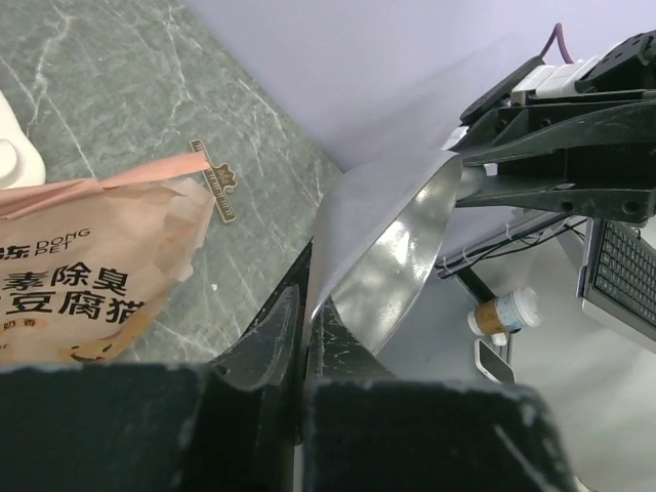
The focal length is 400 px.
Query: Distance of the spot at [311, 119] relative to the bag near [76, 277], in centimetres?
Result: 68.1cm
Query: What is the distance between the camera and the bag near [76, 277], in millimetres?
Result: 281mm
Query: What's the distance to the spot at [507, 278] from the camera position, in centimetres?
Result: 102.2cm
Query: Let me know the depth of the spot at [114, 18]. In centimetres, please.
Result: 66.0cm
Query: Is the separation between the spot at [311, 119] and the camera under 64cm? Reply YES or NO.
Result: NO
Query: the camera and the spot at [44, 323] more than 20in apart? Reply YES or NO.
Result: NO
